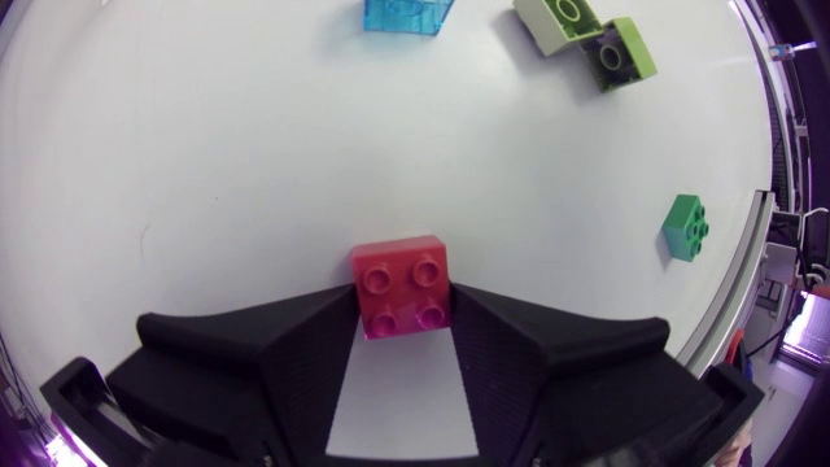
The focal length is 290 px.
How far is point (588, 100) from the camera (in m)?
0.12
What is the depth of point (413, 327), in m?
0.10
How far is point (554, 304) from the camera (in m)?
0.13
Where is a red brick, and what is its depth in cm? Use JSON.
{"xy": [403, 278], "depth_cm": 9.6}
